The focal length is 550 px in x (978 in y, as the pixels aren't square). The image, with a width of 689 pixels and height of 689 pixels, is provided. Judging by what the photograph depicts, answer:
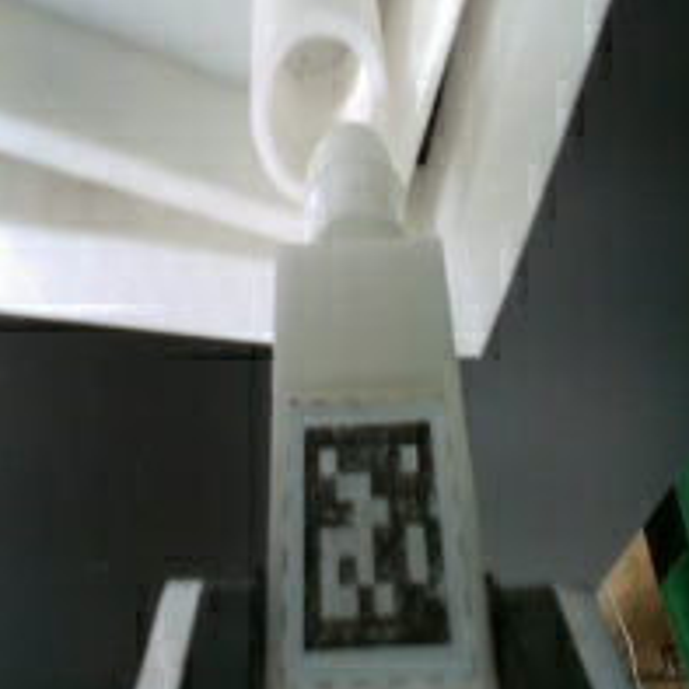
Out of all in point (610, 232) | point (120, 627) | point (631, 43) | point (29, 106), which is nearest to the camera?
point (29, 106)

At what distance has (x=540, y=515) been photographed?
0.29 m

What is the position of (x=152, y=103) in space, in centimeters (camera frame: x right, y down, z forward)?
(-5.3, -3.8, 15.3)

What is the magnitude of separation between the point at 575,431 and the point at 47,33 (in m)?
0.23

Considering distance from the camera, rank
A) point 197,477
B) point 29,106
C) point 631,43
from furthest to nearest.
1. point 197,477
2. point 631,43
3. point 29,106

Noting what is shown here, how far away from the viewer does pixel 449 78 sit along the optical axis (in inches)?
5.69

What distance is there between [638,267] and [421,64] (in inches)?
4.66

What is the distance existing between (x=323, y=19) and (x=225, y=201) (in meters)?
0.04

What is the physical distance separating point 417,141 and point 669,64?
0.280 ft

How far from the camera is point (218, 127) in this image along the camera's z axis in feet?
0.51

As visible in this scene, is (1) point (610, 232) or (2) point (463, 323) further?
(1) point (610, 232)

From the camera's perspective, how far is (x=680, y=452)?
10.67 inches

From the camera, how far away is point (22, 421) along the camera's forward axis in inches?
8.59

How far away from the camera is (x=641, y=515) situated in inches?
11.68

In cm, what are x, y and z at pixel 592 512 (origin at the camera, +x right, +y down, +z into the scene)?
(12.9, 4.9, 29.0)

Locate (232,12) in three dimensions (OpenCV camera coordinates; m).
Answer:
(-0.029, -0.049, 0.144)

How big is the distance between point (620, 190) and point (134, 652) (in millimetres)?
286

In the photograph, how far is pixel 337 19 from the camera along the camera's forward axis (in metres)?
0.13

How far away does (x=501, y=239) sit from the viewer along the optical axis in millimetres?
154

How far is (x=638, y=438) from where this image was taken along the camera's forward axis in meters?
0.26

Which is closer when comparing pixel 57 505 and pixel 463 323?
pixel 463 323

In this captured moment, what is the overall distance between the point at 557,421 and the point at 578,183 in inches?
3.24

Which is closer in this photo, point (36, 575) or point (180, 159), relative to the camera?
point (180, 159)
